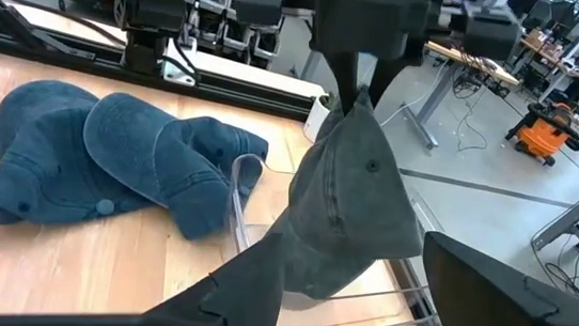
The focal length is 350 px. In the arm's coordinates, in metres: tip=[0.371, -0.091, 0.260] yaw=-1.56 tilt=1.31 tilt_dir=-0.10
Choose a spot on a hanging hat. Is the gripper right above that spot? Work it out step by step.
Hanging hat: pixel (348, 196)
Going straight down, the gripper lands: below the image
Gap right in the image ≈ 0.041 m
Gap up in the image ≈ 0.132 m
Image right, in the arm's axes = (cos(yaw), sin(yaw)) = (cos(-1.56), sin(-1.56)) = (0.011, -1.000)
Image up, in the arm's axes = (-sin(yaw), cos(yaw)) = (1.000, 0.011)
Move = gap right * image right + gap up * image up = 0.041 * (0.011, -1.000) + 0.132 * (1.000, 0.011) = (0.132, -0.040) m
Target = tip + move = (0.371, -0.091) + (0.132, -0.040) = (0.503, -0.131) m
Distance to move = sqrt(0.132^2 + (-0.040)^2) = 0.138 m
Lined up (within 0.02 m)? 0.138 >= 0.02, so no
